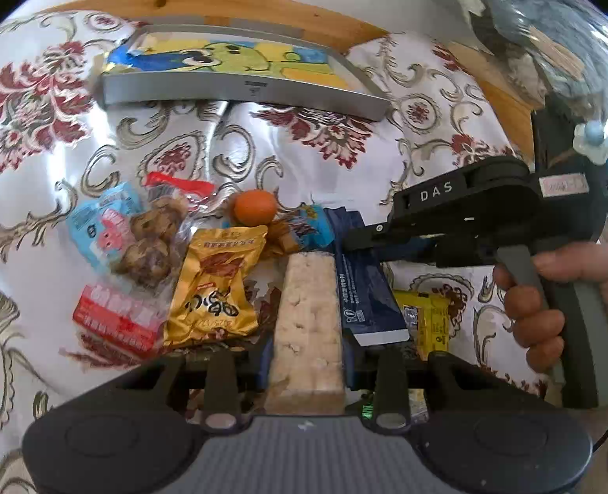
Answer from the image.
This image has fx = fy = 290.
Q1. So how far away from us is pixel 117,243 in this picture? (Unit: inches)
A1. I'd estimate 7.2 inches.

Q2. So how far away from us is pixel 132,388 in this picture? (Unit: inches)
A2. I'd estimate 2.7 inches.

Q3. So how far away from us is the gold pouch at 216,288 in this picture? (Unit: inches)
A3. I'd estimate 7.5 inches.

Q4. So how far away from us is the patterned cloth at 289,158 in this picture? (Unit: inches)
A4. I'd estimate 11.3 inches.

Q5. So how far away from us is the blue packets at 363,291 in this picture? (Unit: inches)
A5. I'd estimate 7.9 inches.

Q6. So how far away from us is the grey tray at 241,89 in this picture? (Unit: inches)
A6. I'd estimate 11.1 inches.

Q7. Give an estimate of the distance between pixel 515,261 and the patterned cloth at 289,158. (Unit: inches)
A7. Straight line: 8.9 inches.

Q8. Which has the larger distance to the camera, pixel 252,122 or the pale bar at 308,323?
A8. Looks like pixel 252,122.

